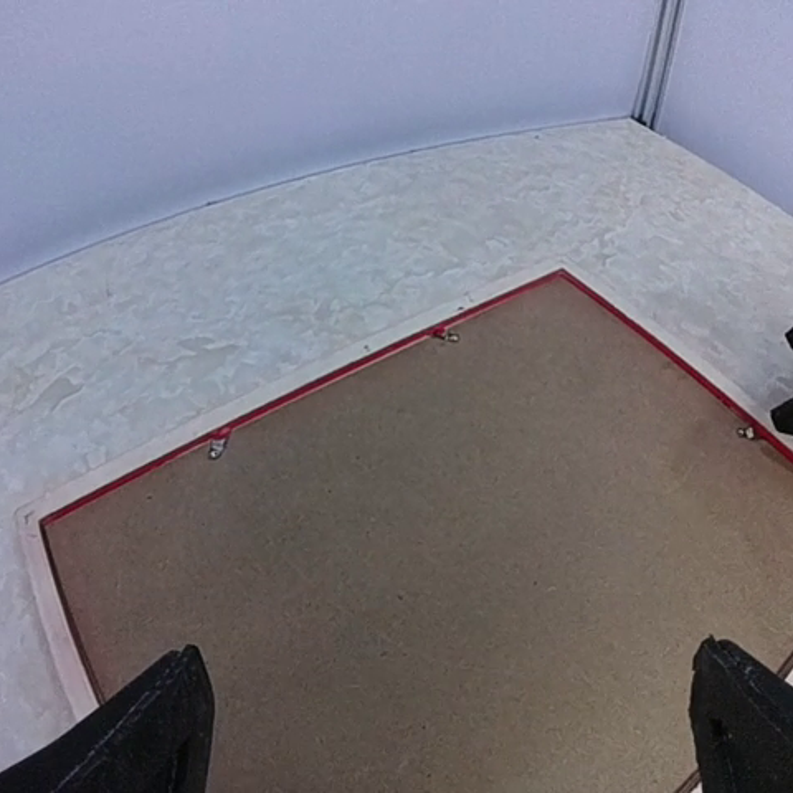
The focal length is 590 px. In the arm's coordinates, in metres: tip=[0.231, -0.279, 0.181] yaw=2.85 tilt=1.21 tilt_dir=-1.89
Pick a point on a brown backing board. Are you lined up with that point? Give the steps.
Brown backing board: at (448, 577)
Where the gripper would land if it went straight down: (423, 780)
Offset right in the picture ≈ 0.013 m
Offset up in the picture ≈ 0.101 m
Picture right, in the arm's axes = (cos(yaw), sin(yaw)) = (cos(2.85), sin(2.85)) = (-0.958, 0.287)
Picture up, in the arm's axes = (-sin(yaw), cos(yaw)) = (-0.287, -0.958)
Move = offset right × picture right + offset up × picture up = 0.013 × (-0.958, 0.287) + 0.101 × (-0.287, -0.958) = (-0.041, -0.093) m
Target = tip + move = (0.231, -0.279) + (-0.041, -0.093) = (0.190, -0.372) m
Distance to move = √((-0.041)² + (-0.093)²) = 0.102 m
Lined up (within 0.02 m)? 0.102 ≥ 0.02, so no
